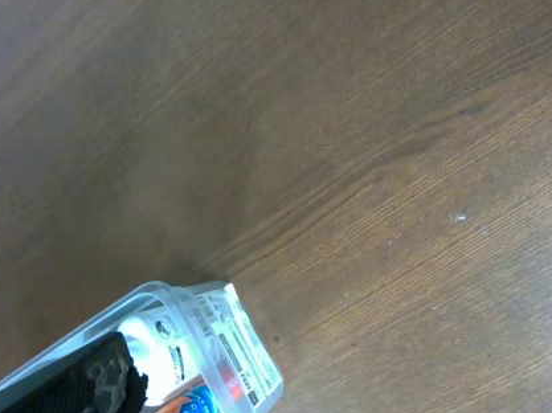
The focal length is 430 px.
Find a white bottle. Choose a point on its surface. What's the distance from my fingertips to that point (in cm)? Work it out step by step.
Where the fingertips would meet: at (335, 357), depth ≈ 9.5 cm
White bottle: at (150, 328), depth ≈ 29.0 cm
Forward = object depth - fingertip depth = 29.0 - 9.5 = 19.5 cm
Right of the fingertips ≈ -12.6 cm
Down from the fingertips ≈ 5.3 cm
Total distance = sqrt(forward^2 + right^2 + down^2) = sqrt(19.5^2 + (-12.6)^2 + 5.3^2) = 23.8 cm
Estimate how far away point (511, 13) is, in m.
0.325
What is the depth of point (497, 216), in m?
0.324
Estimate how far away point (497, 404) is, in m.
0.320
